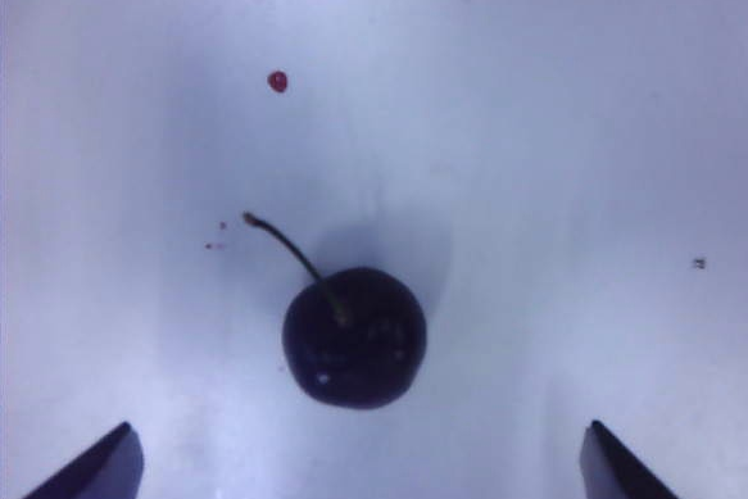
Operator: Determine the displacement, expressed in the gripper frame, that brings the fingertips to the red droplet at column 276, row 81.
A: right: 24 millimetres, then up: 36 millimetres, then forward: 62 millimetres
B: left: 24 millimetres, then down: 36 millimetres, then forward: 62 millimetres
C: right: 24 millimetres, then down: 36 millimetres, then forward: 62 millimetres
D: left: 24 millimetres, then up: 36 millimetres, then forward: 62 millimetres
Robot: D
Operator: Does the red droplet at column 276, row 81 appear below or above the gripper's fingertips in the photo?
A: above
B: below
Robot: A
